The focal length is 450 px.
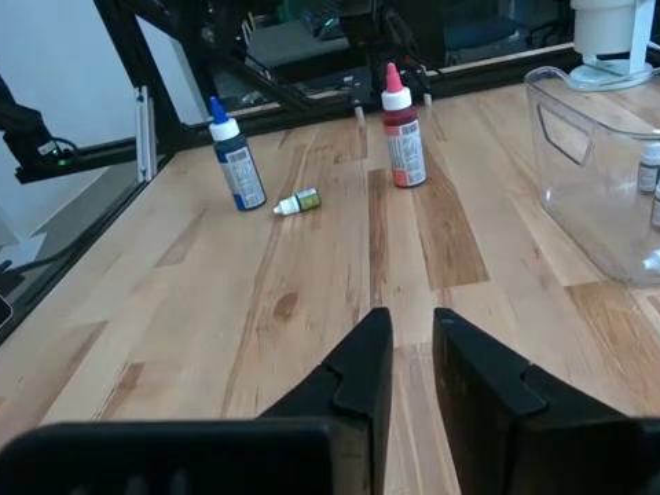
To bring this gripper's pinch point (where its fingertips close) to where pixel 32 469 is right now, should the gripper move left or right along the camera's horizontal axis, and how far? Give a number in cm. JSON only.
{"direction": "left", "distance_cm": 4.4}

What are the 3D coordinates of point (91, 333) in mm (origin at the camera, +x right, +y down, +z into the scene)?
(-194, 71, 380)

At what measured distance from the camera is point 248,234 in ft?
1.51

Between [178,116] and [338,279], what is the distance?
539 mm

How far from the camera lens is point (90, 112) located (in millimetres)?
2556

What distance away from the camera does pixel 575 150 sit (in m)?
0.29

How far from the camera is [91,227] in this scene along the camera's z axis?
57.7cm

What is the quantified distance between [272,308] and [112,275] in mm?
205

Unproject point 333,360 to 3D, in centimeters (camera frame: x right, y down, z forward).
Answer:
(0.1, 1.9, 7.6)

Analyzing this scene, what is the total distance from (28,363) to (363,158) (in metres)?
0.39

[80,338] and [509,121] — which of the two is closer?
[80,338]

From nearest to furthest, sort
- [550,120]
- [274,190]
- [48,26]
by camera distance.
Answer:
[550,120] < [274,190] < [48,26]

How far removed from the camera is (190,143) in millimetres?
778

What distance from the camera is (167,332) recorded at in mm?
355

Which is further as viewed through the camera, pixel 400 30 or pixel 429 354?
pixel 400 30

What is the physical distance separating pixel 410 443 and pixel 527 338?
9.7 centimetres

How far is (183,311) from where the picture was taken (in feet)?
1.23

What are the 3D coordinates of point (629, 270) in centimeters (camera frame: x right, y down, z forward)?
(19.8, 1.5, 27.7)

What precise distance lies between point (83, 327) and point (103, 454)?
1.318 ft

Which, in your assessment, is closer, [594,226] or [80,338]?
[594,226]

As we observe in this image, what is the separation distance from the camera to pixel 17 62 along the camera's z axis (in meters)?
2.26

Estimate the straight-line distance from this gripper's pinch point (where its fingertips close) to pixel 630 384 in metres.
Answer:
0.18

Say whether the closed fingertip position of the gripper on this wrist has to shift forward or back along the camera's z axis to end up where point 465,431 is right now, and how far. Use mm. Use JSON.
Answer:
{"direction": "back", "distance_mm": 31}

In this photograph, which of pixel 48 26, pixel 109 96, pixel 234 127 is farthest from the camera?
pixel 109 96

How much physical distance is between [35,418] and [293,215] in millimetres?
269

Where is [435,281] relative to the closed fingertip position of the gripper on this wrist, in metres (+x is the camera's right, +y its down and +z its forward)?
(0.058, 0.006, 0.217)

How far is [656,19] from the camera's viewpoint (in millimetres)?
598
